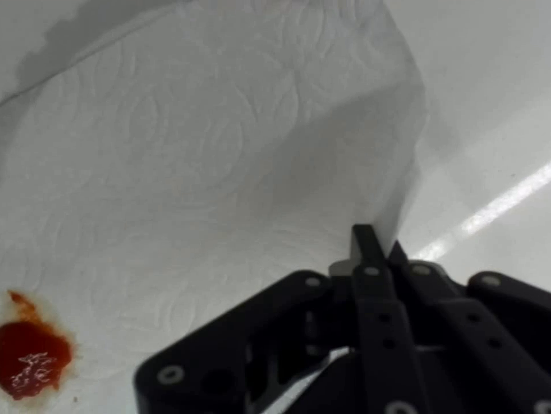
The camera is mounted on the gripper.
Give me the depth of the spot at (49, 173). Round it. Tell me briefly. In this image, the depth of the spot at (49, 173) is roughly 0.18 metres.
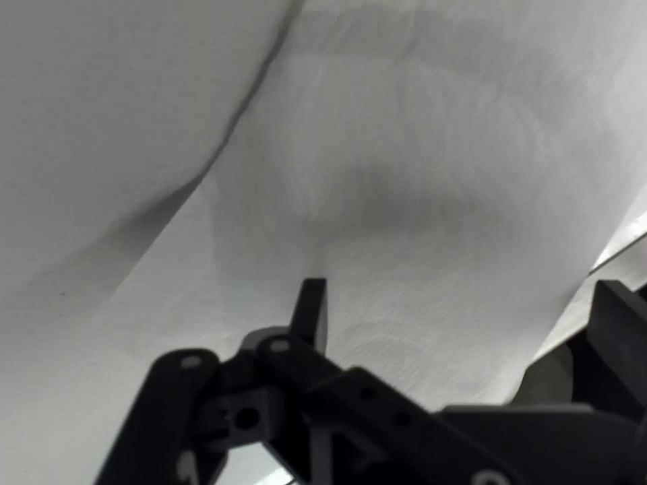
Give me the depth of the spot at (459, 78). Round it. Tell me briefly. In this image, the depth of the spot at (459, 78) is roughly 0.18 metres.
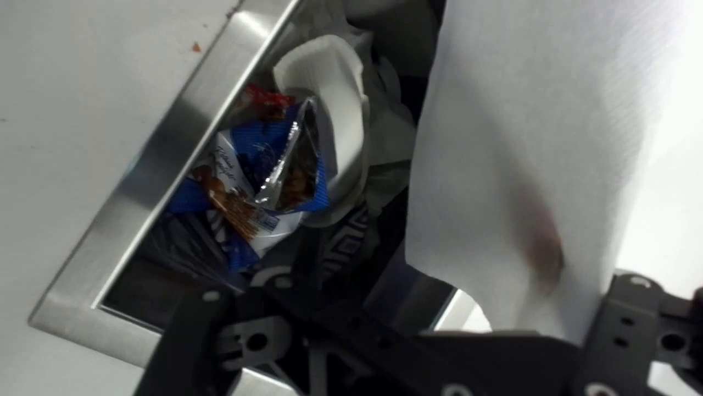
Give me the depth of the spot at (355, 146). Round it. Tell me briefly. In this image, the depth of the spot at (355, 146) is roughly 0.36 metres.
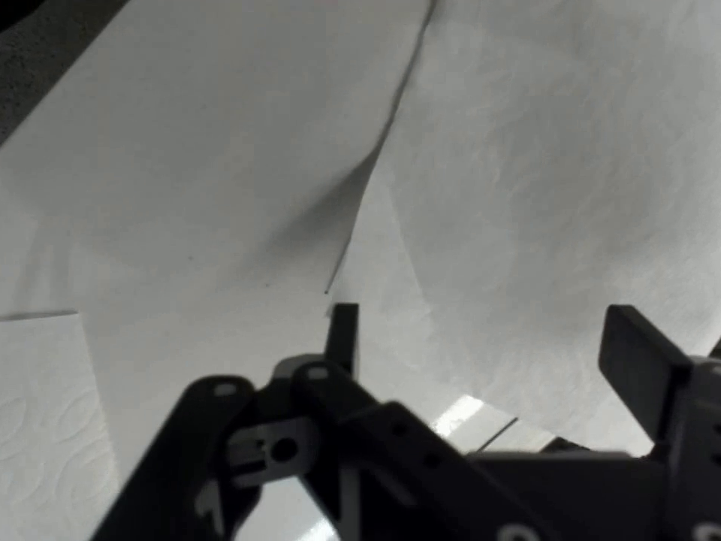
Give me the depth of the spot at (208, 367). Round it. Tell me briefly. In this image, the depth of the spot at (208, 367) is roughly 0.21 metres.
